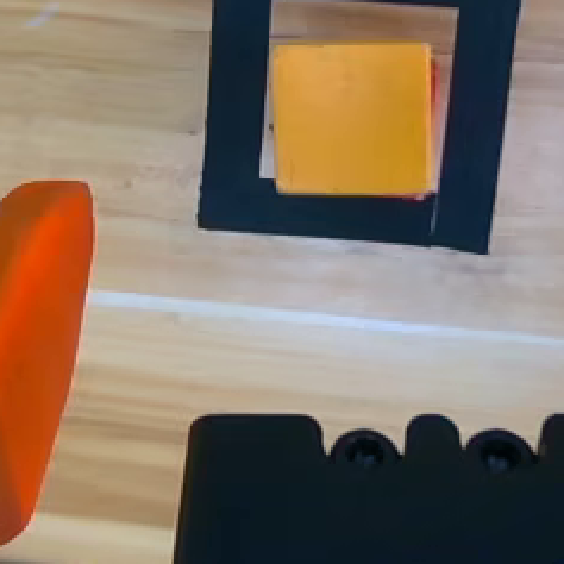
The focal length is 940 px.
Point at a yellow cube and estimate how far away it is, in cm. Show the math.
Position in the image: (351, 98)
Edge pixels: (274, 120), (431, 120)
Size in pixels = 431 − 274 = 157 px
Physical size ≈ 4.0 cm
Depth = focal length × physical size / size in pixels = 940 × 4.0 / 157 = 23.9 cm
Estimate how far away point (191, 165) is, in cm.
32.5
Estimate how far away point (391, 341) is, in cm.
33.1
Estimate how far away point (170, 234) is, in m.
0.330
